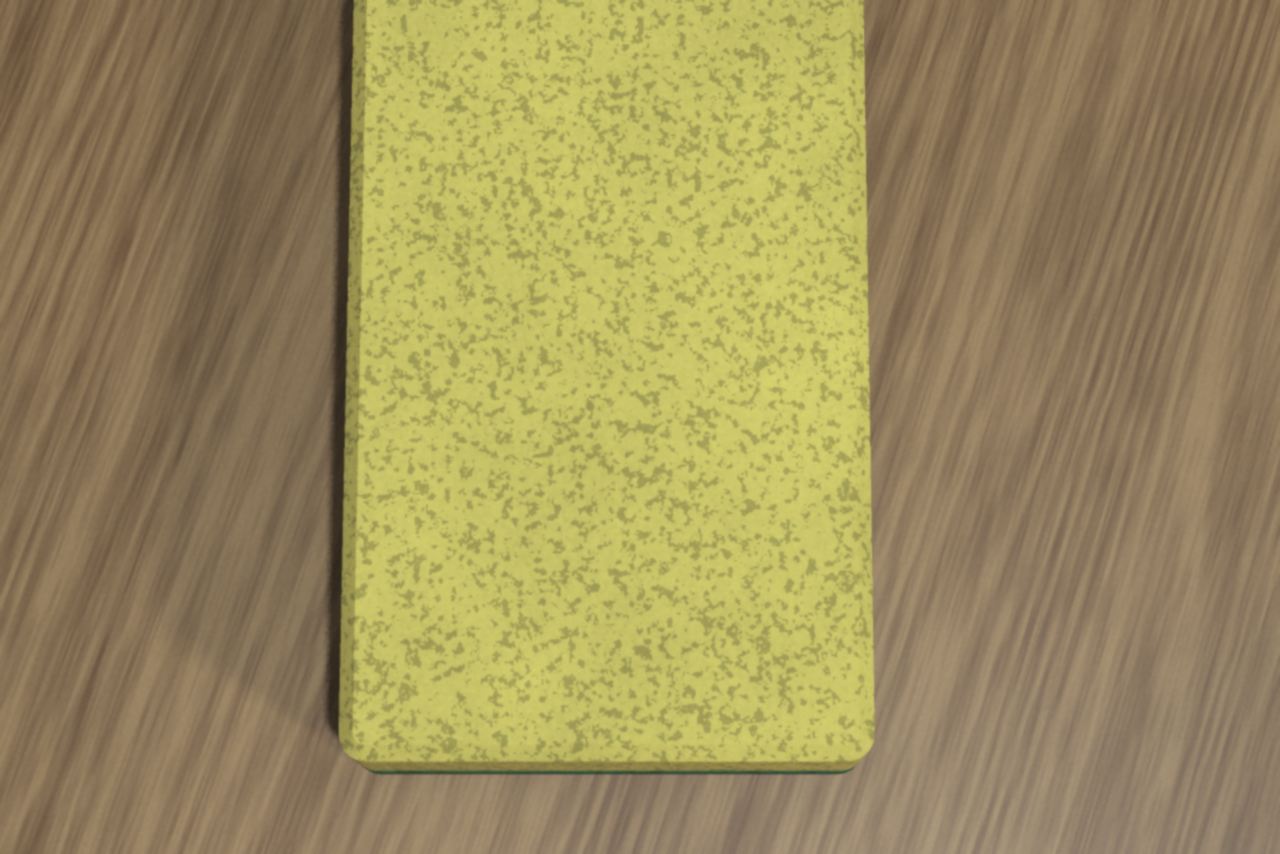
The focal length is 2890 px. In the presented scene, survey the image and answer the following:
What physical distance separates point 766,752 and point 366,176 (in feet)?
0.310

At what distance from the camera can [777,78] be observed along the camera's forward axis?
1.295 ft

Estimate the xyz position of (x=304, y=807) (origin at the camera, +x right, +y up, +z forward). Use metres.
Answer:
(-0.047, -0.053, 0.402)

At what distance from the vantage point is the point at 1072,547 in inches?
16.07

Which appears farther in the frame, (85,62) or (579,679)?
(85,62)

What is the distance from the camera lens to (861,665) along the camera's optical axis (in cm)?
37.9

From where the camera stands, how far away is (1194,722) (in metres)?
0.403

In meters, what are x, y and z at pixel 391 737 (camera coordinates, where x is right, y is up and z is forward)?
(-0.032, -0.041, 0.378)

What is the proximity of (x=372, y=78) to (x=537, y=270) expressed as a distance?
0.035m

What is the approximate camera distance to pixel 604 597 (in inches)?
15.00

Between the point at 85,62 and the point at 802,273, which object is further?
the point at 85,62

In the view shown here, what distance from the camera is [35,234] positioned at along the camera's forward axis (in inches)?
16.45

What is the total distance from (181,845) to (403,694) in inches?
1.80

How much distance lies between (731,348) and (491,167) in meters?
0.041

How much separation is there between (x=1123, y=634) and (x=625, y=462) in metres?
0.077

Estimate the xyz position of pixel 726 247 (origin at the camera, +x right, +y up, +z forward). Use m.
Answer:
(0.012, 0.024, 0.390)

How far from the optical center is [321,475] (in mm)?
411

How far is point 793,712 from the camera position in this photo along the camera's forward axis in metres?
0.378

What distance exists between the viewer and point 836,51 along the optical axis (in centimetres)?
39.5

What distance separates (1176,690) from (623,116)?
0.111 meters
